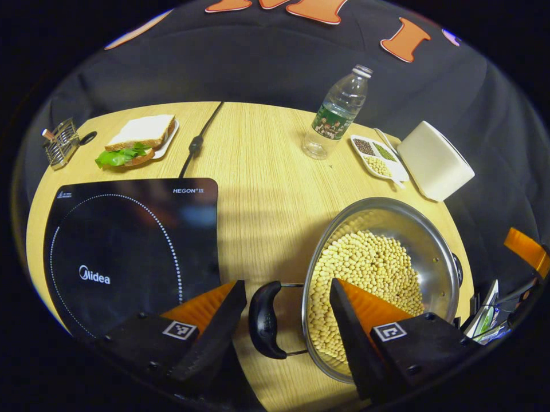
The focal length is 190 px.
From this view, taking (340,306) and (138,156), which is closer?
(340,306)

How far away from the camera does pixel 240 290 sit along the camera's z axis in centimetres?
13.1

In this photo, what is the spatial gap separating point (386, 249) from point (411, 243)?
5.0 centimetres

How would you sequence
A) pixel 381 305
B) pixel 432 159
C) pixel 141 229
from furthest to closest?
pixel 432 159
pixel 141 229
pixel 381 305

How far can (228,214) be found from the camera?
0.217 metres

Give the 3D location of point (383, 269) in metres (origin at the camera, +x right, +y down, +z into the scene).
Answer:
(0.150, 0.101, 0.209)

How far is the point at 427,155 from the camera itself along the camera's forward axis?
334 millimetres

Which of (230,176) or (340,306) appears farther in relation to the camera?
(230,176)

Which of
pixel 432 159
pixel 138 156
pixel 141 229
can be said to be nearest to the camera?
pixel 141 229

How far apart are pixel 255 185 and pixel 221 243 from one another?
0.344ft

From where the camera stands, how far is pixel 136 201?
0.485 feet

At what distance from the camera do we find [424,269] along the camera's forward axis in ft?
0.674

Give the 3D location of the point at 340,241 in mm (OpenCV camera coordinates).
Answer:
(83, 51, 221)

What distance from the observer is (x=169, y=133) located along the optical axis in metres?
0.262

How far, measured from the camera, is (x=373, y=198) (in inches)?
7.85

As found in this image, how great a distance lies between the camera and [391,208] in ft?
0.683

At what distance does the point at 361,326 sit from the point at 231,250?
0.155 m

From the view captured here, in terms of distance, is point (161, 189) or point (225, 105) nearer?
point (161, 189)

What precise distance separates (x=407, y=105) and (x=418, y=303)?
0.649 meters

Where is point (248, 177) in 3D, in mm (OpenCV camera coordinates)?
(-38, -47, 259)

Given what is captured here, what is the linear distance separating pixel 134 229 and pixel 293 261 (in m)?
0.174

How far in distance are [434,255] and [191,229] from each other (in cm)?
33.3

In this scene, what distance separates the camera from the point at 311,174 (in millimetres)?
294
